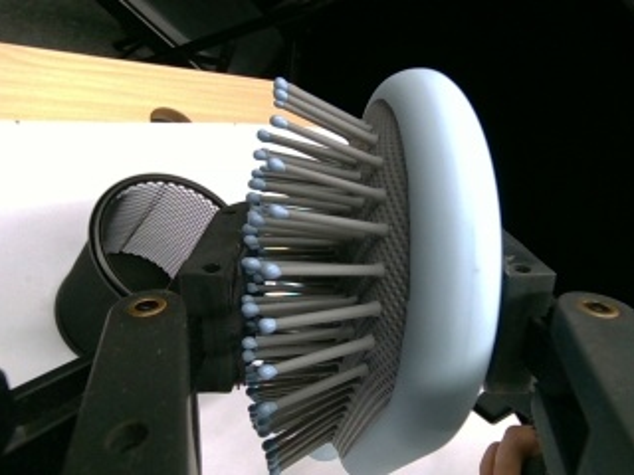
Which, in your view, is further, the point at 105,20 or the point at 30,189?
the point at 105,20

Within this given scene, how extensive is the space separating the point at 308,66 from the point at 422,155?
1.348 m

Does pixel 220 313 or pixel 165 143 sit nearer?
pixel 220 313

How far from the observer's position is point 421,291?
0.234ft

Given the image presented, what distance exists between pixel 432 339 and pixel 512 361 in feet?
0.082

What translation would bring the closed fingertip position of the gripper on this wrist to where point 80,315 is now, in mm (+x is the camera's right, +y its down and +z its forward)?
(-144, 42, 131)

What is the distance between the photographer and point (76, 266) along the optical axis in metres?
0.240

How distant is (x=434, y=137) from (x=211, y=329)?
0.054 meters

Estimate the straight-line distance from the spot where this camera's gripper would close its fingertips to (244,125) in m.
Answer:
0.396

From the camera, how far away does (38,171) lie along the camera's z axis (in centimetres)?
30.6

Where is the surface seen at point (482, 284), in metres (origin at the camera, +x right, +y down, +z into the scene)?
(0.026, 0.007, 0.068)

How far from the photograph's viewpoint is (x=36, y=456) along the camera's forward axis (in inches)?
2.39

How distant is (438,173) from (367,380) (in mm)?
41

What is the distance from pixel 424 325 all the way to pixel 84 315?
0.743 feet

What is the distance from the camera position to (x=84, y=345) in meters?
0.256

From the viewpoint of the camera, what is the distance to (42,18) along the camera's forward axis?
121.1cm

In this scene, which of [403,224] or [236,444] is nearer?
[403,224]

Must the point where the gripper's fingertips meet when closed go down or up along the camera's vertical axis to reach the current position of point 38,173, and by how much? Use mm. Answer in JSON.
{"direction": "up", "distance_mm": 48}

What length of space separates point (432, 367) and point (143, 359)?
44 mm

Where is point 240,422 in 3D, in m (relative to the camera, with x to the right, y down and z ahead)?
(-0.054, 0.132, 0.307)

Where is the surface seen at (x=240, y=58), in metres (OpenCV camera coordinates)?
(-0.162, -0.382, 0.914)

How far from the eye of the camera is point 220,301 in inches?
3.18

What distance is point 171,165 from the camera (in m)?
0.384

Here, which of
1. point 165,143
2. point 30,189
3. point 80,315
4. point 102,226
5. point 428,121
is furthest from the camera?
point 165,143

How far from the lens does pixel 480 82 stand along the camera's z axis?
101.5 centimetres

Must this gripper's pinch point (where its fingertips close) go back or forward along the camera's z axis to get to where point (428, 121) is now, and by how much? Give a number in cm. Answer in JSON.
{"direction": "back", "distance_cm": 3.4}

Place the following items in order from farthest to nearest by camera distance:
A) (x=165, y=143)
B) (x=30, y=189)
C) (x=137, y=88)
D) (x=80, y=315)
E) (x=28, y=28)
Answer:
(x=28, y=28), (x=137, y=88), (x=165, y=143), (x=30, y=189), (x=80, y=315)
